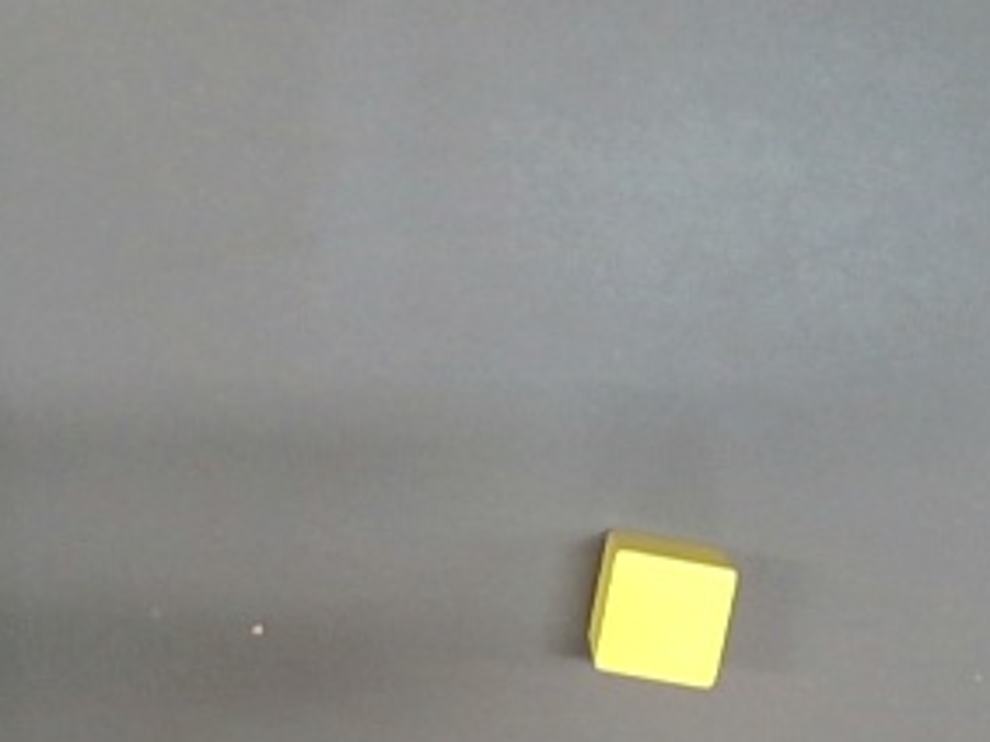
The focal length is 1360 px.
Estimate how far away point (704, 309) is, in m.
0.56
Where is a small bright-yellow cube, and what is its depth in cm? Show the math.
Pixel: (666, 593)
Edge pixels: (595, 597), (729, 622)
Size in the image = √((729 − 595)² + (622 − 597)²) = 136 px
Actual size ≈ 5.4 cm
Distance from the camera = focal length × actual size ÷ size in the image = 1360 × 5.4 ÷ 136 = 54.0 cm
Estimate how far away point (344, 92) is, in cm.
55.4
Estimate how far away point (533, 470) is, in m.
0.57
